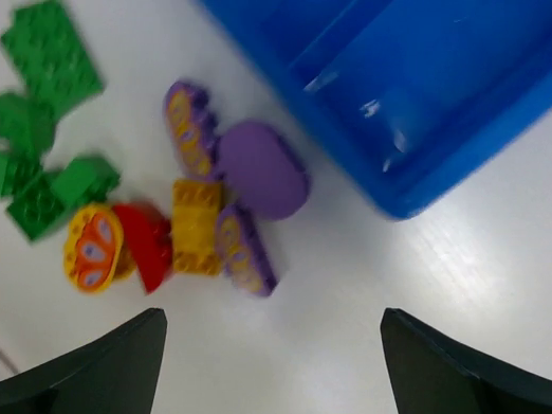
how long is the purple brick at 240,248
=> 0.058 m
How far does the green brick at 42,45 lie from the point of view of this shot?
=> 0.265 m
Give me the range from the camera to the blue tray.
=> 0.245 m
